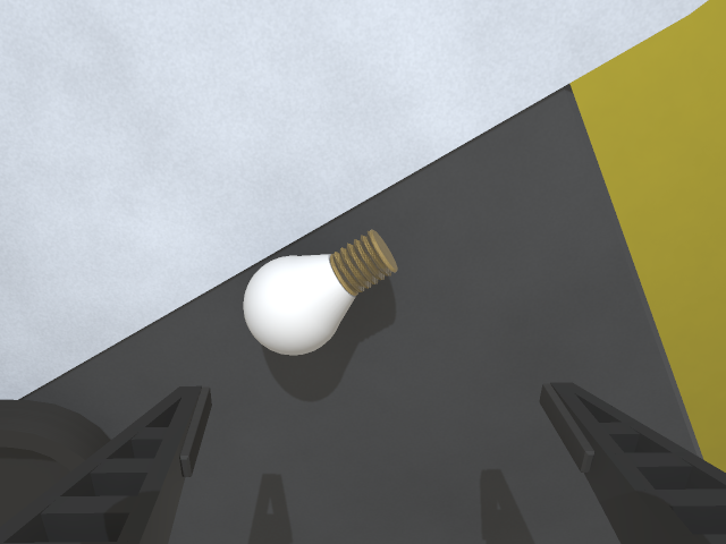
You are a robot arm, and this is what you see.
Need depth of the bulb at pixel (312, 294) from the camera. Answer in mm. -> 122
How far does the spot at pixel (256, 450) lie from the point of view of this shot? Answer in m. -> 0.172
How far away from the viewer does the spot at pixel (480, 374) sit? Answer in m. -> 0.161
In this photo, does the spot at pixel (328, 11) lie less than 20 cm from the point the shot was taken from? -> yes
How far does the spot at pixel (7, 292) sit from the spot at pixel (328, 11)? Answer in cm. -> 11.2
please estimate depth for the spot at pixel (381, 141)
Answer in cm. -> 12.7
